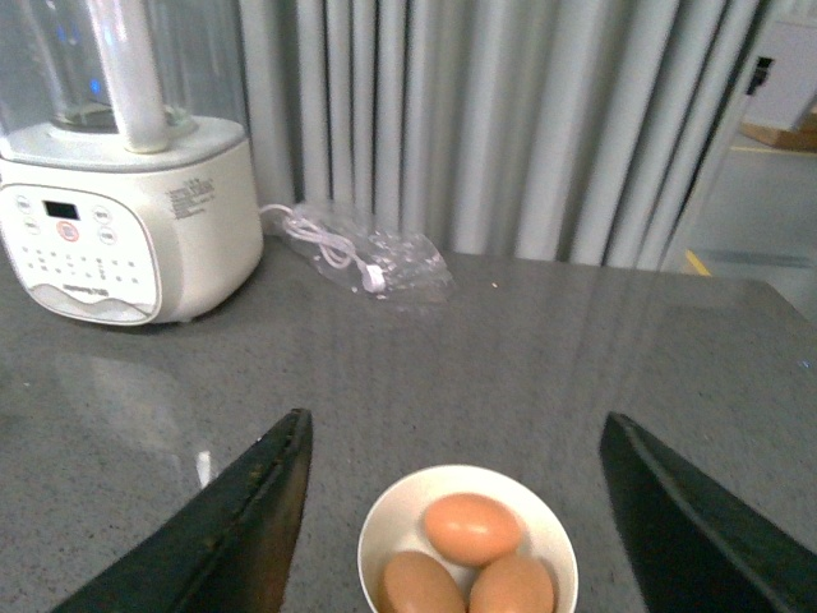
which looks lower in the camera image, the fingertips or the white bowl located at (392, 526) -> the white bowl located at (392, 526)
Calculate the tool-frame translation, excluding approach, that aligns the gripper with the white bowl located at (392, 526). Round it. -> 2 cm left, 19 cm down
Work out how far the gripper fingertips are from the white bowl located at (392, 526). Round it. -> approx 23 cm
